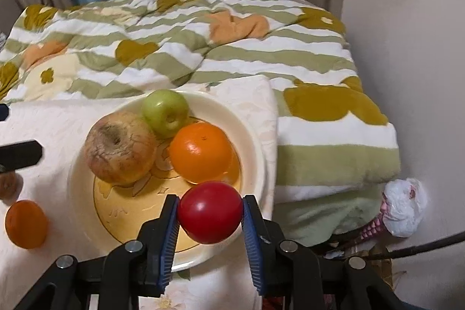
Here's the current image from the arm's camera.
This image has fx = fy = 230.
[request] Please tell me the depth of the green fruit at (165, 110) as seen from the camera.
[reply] ~233 mm
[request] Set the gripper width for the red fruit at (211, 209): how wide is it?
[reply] ~32 mm
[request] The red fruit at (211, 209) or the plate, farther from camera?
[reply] the plate
